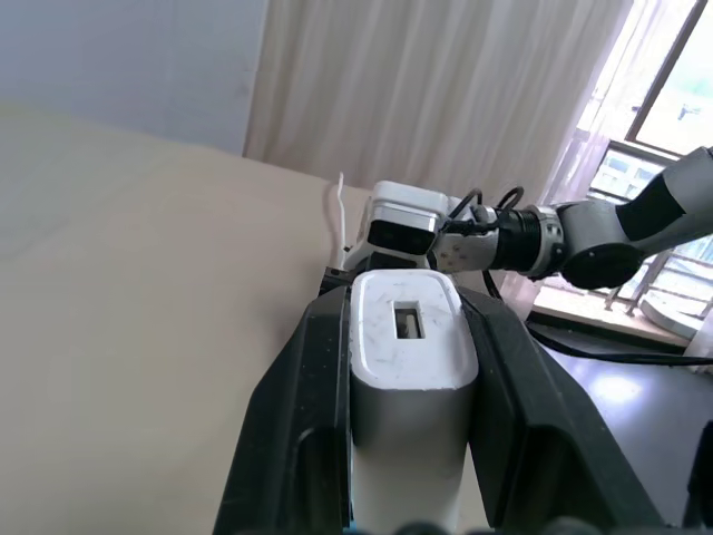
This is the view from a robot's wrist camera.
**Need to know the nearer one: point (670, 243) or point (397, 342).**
point (397, 342)

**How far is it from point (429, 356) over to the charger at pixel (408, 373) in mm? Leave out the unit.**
6

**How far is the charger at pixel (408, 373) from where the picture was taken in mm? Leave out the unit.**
72

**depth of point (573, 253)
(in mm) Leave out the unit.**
362

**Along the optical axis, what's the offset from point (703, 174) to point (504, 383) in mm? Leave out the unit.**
-260

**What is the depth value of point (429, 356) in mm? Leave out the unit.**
75

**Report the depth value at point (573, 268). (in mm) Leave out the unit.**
366

